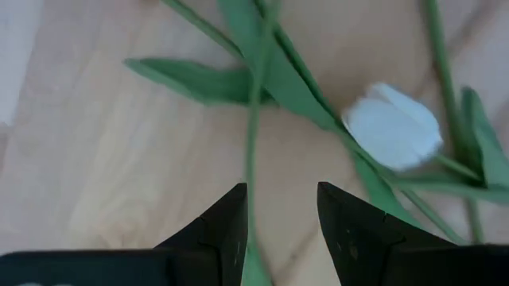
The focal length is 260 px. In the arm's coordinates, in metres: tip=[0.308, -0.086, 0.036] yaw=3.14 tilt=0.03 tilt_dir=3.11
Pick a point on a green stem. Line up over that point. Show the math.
Green stem: pixel (252, 151)
Spot straight below the gripper: (271, 153)
Offset right in the picture ≈ -0.011 m
Offset up in the picture ≈ 0.001 m
Picture right, in the arm's axes = (cos(yaw), sin(yaw)) = (cos(3.14), sin(3.14)) = (-1.000, 0.002)
Picture up, in the arm's axes = (-sin(yaw), cos(yaw)) = (-0.002, -1.000)
Move = offset right × picture right + offset up × picture up = -0.011 × (-1.000, 0.002) + 0.001 × (-0.002, -1.000) = (0.011, -0.001) m
Goal = tip + move = (0.308, -0.086) + (0.011, -0.001) = (0.319, -0.087) m
Distance to move = √(0.011² + (-0.001)²) = 0.011 m
Lined up before the move (within 0.02 m)? 0.011 < 0.02, so yes
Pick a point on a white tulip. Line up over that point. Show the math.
White tulip: pixel (394, 135)
Spot straight below the gripper: (271, 153)
Offset right in the picture ≈ 0.055 m
Offset up in the picture ≈ 0.018 m
Picture right, in the arm's axes = (cos(yaw), sin(yaw)) = (cos(3.14), sin(3.14)) = (-1.000, 0.002)
Picture up, in the arm's axes = (-sin(yaw), cos(yaw)) = (-0.002, -1.000)
Move = offset right × picture right + offset up × picture up = 0.055 × (-1.000, 0.002) + 0.018 × (-0.002, -1.000) = (-0.055, -0.018) m
Goal = tip + move = (0.308, -0.086) + (-0.055, -0.018) = (0.253, -0.104) m
Distance to move = √((-0.055)² + (-0.018)²) = 0.058 m
Lined up before the move (within 0.02 m)? 0.058 ≥ 0.02, so no
